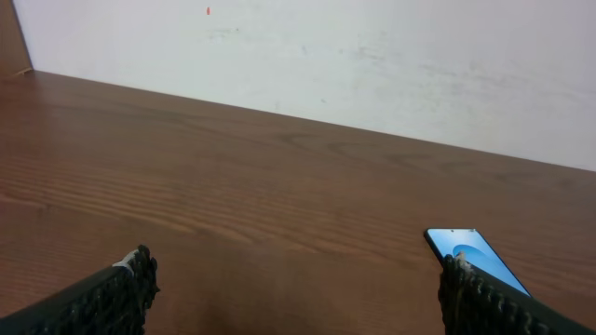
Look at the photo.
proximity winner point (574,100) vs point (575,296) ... point (575,296)
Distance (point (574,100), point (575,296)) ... 43 cm
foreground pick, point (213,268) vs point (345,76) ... point (213,268)
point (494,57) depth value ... 54 cm
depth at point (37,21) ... 55 cm
